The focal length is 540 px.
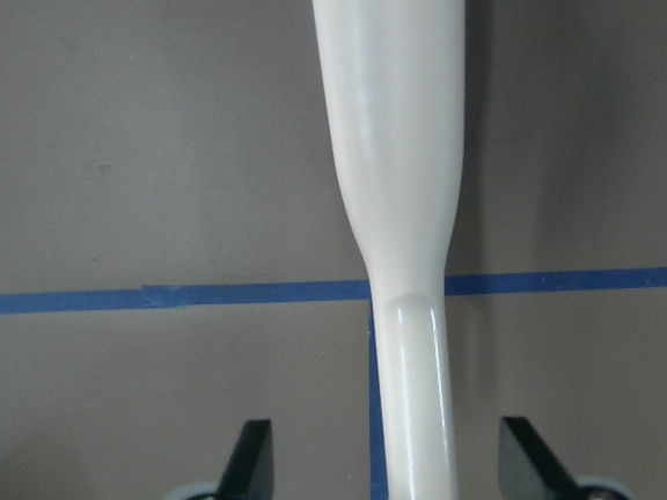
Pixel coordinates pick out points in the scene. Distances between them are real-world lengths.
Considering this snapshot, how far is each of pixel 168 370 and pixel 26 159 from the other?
108 mm

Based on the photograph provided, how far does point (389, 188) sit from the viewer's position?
152mm

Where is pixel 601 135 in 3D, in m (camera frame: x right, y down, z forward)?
(0.103, -0.044, 0.202)

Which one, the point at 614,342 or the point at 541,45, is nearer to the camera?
the point at 541,45

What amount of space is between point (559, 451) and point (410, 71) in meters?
0.222

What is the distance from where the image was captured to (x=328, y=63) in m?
0.142

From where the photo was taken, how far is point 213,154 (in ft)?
0.670

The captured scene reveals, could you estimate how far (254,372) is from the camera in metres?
0.249

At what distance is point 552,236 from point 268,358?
0.135 metres

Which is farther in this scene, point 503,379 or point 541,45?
point 503,379

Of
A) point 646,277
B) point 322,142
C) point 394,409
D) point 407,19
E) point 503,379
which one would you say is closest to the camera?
point 407,19

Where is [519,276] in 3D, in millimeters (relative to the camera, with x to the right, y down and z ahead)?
(80, 11, 228)

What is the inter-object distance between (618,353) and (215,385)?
189mm

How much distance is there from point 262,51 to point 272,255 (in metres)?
0.080

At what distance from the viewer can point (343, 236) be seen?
219 millimetres

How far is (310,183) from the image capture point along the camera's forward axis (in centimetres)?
20.9

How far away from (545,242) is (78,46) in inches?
7.59

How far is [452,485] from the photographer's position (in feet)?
0.581

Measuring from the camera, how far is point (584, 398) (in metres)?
0.257

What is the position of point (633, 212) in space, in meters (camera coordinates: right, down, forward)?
(0.123, -0.015, 0.216)

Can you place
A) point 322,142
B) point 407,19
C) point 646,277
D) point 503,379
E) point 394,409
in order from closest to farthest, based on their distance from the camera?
point 407,19, point 394,409, point 322,142, point 646,277, point 503,379

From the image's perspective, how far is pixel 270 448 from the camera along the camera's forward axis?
6.00 inches

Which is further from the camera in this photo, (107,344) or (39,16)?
(107,344)
